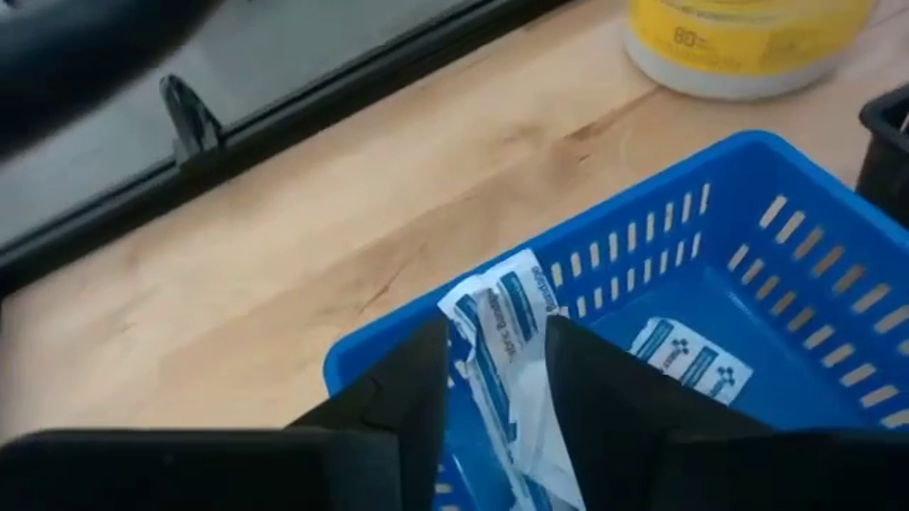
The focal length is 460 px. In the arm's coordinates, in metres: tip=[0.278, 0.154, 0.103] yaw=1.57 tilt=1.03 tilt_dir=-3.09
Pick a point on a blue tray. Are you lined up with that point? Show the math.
Blue tray: at (739, 256)
Spot straight below the gripper: (503, 403)
Gap right in the picture: about 0.089 m
Gap up in the picture: about 0.051 m
Picture right, in the arm's axes = (cos(yaw), sin(yaw)) = (cos(1.57), sin(1.57)) = (0.001, 1.000)
Picture up, in the arm's axes = (-sin(yaw), cos(yaw)) = (-1.000, 0.001)
Move = gap right * picture right + gap up * picture up = 0.089 * (0.001, 1.000) + 0.051 * (-1.000, 0.001) = (-0.051, 0.089) m
Target = tip + move = (0.278, 0.154) + (-0.051, 0.089) = (0.227, 0.243) m
Length of the move = sqrt((-0.051)^2 + 0.089^2) = 0.103 m
Lined up (within 0.02 m)? 0.103 >= 0.02, so no
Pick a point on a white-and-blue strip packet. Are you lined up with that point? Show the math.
White-and-blue strip packet: at (500, 320)
Spot straight below the gripper: (503, 403)
Gap right in the picture: about 0.001 m
Gap up in the picture: about 0.019 m
Picture right, in the arm's axes = (cos(yaw), sin(yaw)) = (cos(1.57), sin(1.57)) = (0.001, 1.000)
Picture up, in the arm's axes = (-sin(yaw), cos(yaw)) = (-1.000, 0.001)
Move = gap right * picture right + gap up * picture up = 0.001 * (0.001, 1.000) + 0.019 * (-1.000, 0.001) = (-0.019, 0.001) m
Target = tip + move = (0.278, 0.154) + (-0.019, 0.001) = (0.259, 0.155) m
Length of the move = sqrt((-0.019)^2 + 0.001^2) = 0.019 m
Lined up (within 0.02 m)? 0.019 < 0.02, so yes
